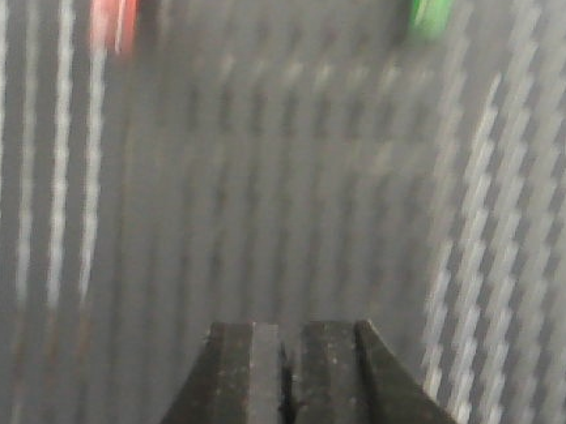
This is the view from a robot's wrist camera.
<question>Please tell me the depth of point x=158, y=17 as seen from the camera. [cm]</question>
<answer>32.0 centimetres</answer>
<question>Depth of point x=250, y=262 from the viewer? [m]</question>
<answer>0.329 metres</answer>
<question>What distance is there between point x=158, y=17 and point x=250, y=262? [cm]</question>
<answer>13.0 centimetres</answer>
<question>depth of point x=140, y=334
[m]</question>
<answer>0.331 metres</answer>
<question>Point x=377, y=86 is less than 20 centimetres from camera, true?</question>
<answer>No</answer>
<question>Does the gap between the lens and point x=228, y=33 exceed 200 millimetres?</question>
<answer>Yes</answer>
